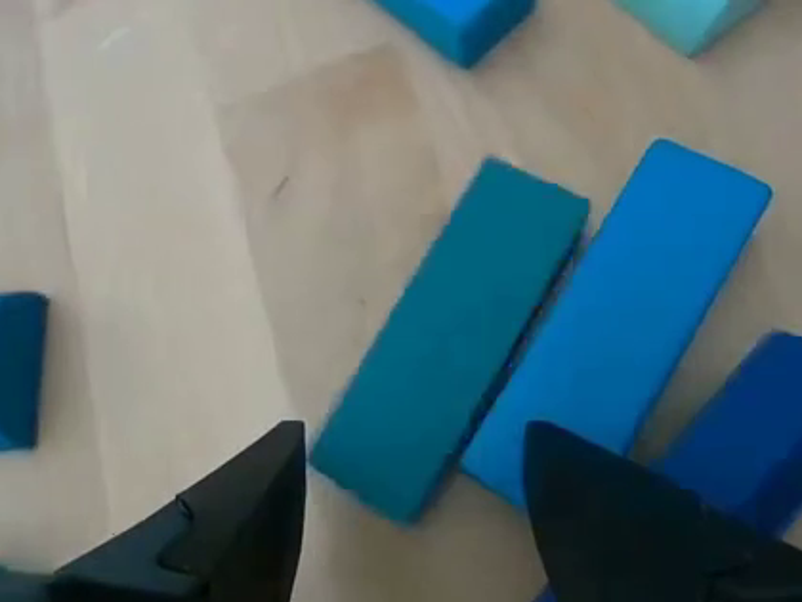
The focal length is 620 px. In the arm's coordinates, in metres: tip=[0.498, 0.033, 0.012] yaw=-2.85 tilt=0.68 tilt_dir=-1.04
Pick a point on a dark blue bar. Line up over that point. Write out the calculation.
Dark blue bar: pixel (741, 430)
Spot straight below the gripper: (423, 460)
Offset right in the picture: about 0.053 m
Offset up in the picture: about 0.003 m
Picture right, in the arm's axes = (cos(yaw), sin(yaw)) = (cos(-2.85), sin(-2.85)) = (-0.958, -0.287)
Picture up, in the arm's axes = (-sin(yaw), cos(yaw)) = (0.287, -0.958)
Move = offset right * picture right + offset up * picture up = 0.053 * (-0.958, -0.287) + 0.003 * (0.287, -0.958) = (-0.050, -0.018) m
New position = tip + move = (0.498, 0.033) + (-0.050, -0.018) = (0.448, 0.015) m
Distance to move = sqrt((-0.050)^2 + (-0.018)^2) = 0.053 m
Lined up already (within 0.02 m)? 0.053 >= 0.02, so no
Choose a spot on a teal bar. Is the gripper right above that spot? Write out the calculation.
Teal bar: pixel (445, 373)
Spot straight below the gripper: (423, 460)
Offset right in the picture: about 0.005 m
Offset up in the picture: about 0.016 m
Picture right, in the arm's axes = (cos(yaw), sin(yaw)) = (cos(-2.85), sin(-2.85)) = (-0.958, -0.287)
Picture up, in the arm's axes = (-sin(yaw), cos(yaw)) = (0.287, -0.958)
Move = offset right * picture right + offset up * picture up = 0.005 * (-0.958, -0.287) + 0.016 * (0.287, -0.958) = (0.000, -0.017) m
New position = tip + move = (0.498, 0.033) + (0.000, -0.017) = (0.498, 0.016) m
Distance to move = sqrt(0.000^2 + (-0.017)^2) = 0.017 m
Lined up (within 0.02 m)? 0.017 < 0.02, so yes
